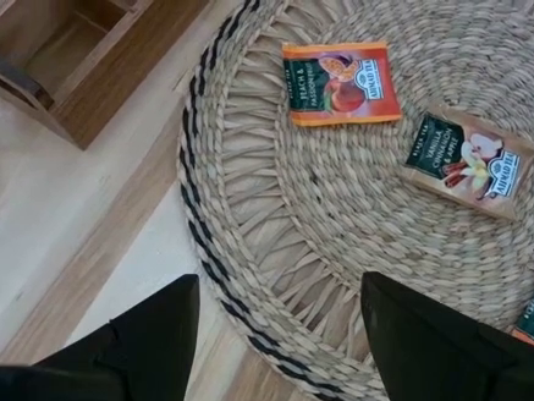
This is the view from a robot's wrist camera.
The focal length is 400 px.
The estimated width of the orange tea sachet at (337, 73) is 72 mm.
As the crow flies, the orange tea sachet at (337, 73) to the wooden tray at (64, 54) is 192 mm.
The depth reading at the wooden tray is 277 mm.
